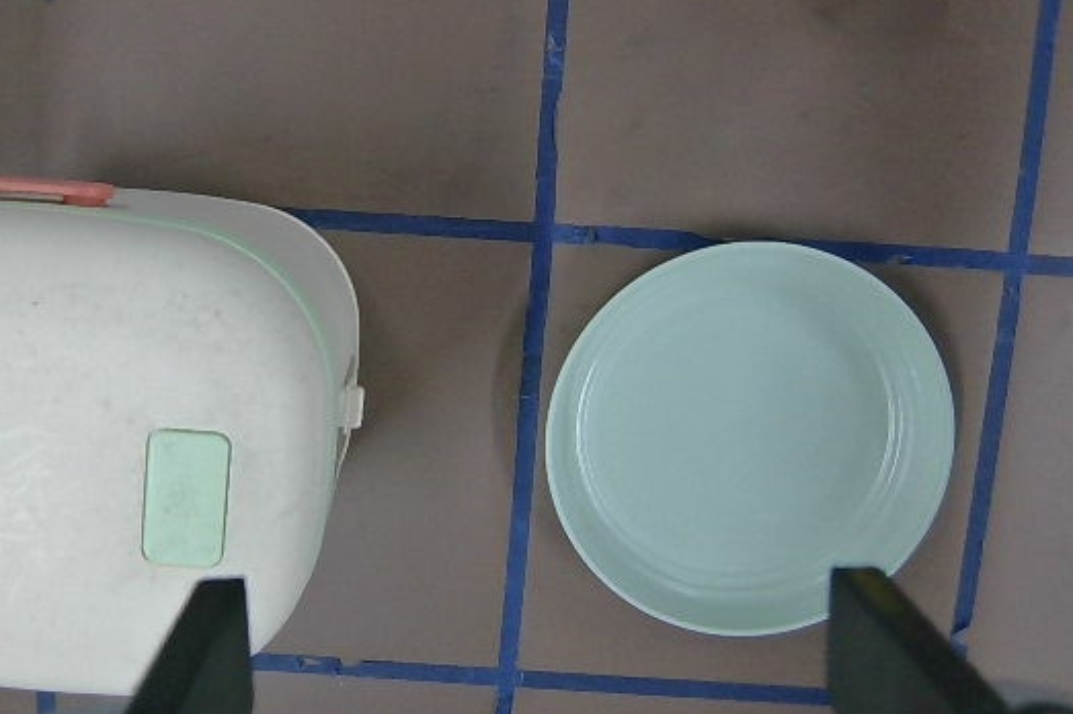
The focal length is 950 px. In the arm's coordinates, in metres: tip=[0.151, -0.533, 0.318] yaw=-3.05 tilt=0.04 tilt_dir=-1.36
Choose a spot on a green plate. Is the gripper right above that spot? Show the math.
Green plate: at (751, 411)
Where the gripper would land: (491, 318)
Offset right in the image ≈ 0.131 m
Offset up in the image ≈ -0.050 m
Image right, in the arm's axes = (cos(yaw), sin(yaw)) = (cos(-3.05), sin(-3.05)) = (-0.996, -0.091)
Image up, in the arm's axes = (-sin(yaw), cos(yaw)) = (0.091, -0.996)
Move = offset right × image right + offset up × image up = 0.131 × (-0.996, -0.091) + (-0.050) × (0.091, -0.996) = (-0.135, 0.038) m
Target = tip + move = (0.151, -0.533) + (-0.135, 0.038) = (0.016, -0.495) m
Distance to move = √((-0.135)² + 0.038²) = 0.140 m
Lined up (within 0.02 m)? 0.140 ≥ 0.02, so no
